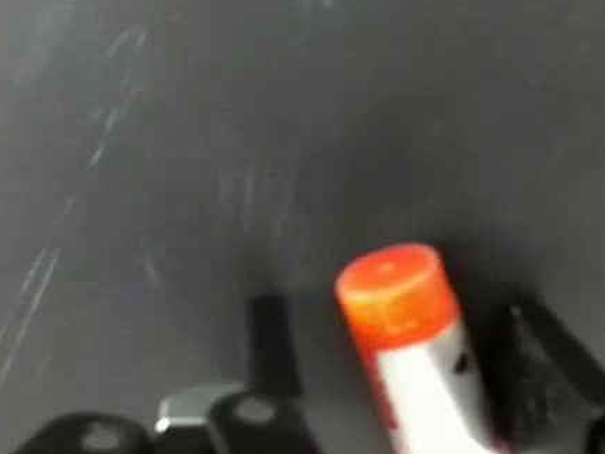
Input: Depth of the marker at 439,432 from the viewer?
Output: Looks like 163 millimetres.
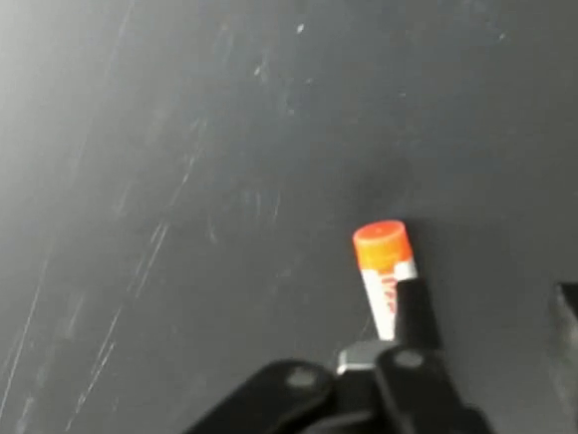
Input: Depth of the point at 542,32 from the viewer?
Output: Looks like 201 millimetres.
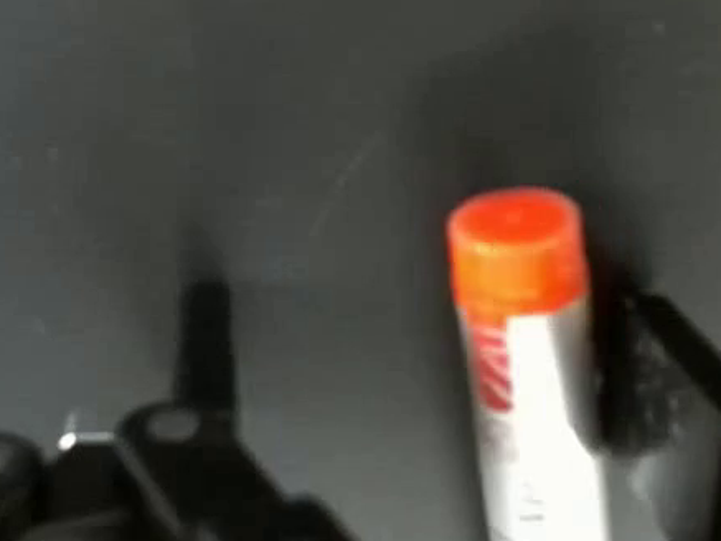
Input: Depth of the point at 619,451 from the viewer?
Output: Looks like 170 millimetres.
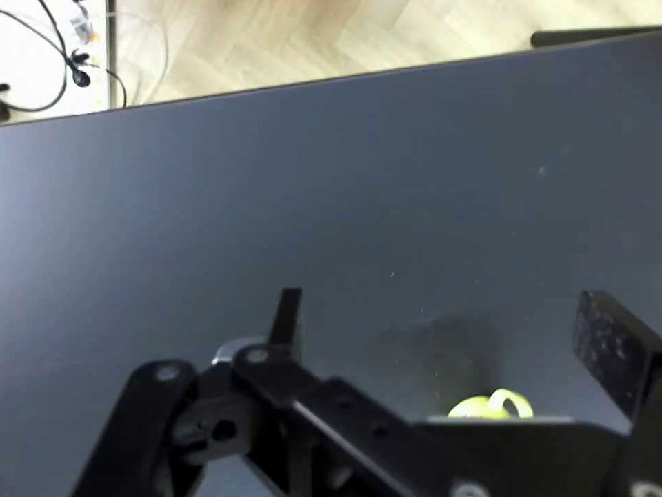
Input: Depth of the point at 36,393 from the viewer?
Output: Looks like 551 millimetres.
